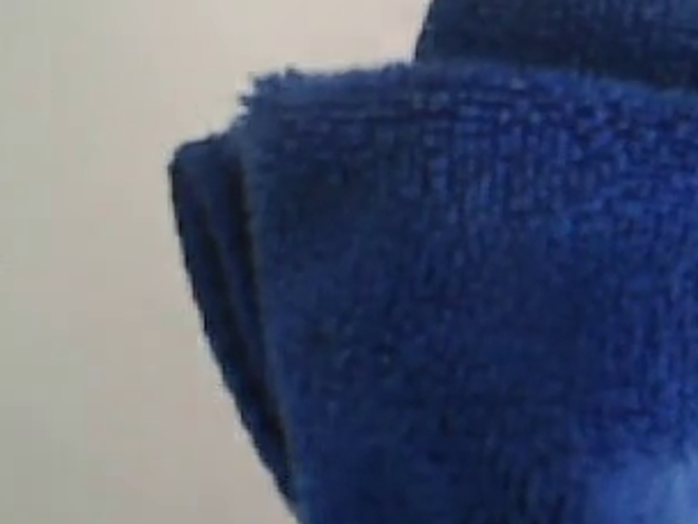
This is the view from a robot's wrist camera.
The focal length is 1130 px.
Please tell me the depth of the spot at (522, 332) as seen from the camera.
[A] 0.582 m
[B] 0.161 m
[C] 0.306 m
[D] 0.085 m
[D] 0.085 m
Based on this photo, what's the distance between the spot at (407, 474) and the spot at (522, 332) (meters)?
0.014 m.
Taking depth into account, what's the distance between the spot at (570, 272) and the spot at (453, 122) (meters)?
0.014 m.
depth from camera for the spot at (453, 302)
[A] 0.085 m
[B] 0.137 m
[A] 0.085 m
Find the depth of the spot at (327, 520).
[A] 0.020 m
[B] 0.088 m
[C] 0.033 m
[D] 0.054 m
[B] 0.088 m
